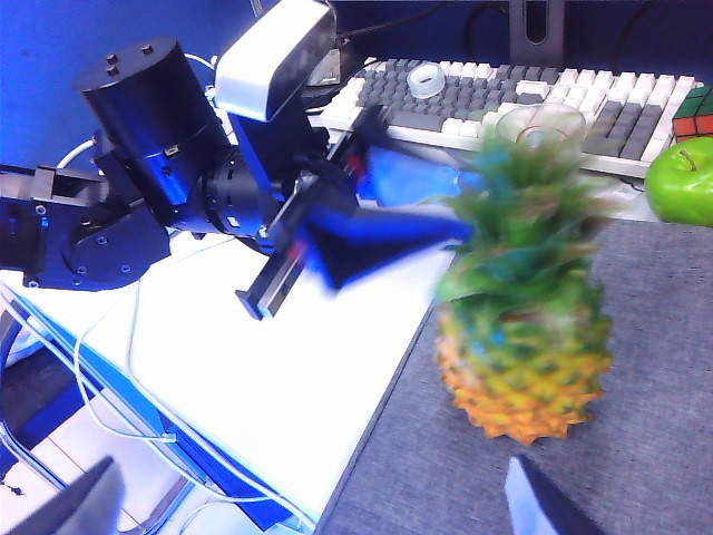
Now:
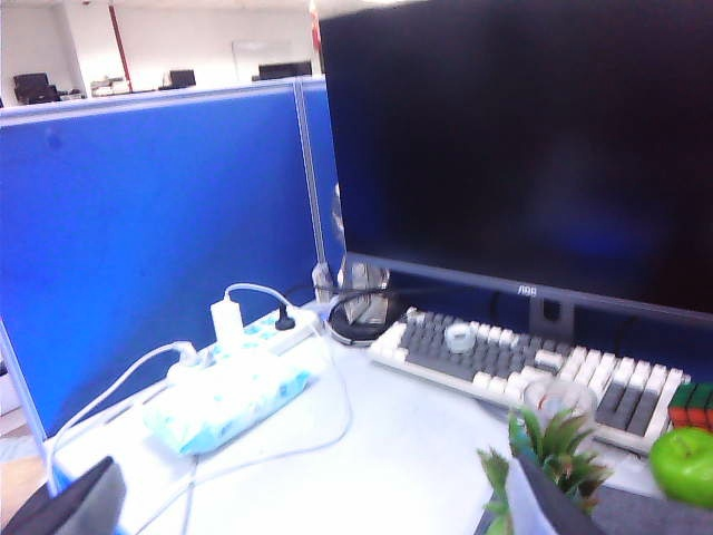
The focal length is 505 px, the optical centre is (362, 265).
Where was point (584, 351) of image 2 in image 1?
[574, 74]
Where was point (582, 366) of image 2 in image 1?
[571, 91]
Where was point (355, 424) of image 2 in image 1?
hidden
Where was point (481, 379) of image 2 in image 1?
[451, 126]
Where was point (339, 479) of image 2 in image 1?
hidden
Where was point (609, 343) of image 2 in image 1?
[606, 60]
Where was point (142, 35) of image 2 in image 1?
out of view
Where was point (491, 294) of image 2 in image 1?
[464, 23]
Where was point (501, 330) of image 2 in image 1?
[476, 66]
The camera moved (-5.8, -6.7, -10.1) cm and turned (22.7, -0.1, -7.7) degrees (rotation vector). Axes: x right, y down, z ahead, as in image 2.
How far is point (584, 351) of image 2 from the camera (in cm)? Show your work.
Match in image 1: (574, 74)
Lens distortion: small
With the camera's turn undone = (574, 74) rotated by (-22.7, 0.1, 7.7) degrees = (573, 310)
Disparity in y = 310 − 351 = -41 px
Pixels from centre = 310 − 265 = 45 px
Depth = (focal length × move down − pixels from centre × move ahead) / disparity = (505 × (-6.7) − 45 × (-10.1)) / (-41) = (-3383.5 − (-454.5)) / (-41) = -2929 / (-41) = 71.4 cm
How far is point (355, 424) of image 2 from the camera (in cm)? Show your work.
Match in image 1: hidden, so can't triangulate
Estimated depth ≈ 71.5 cm
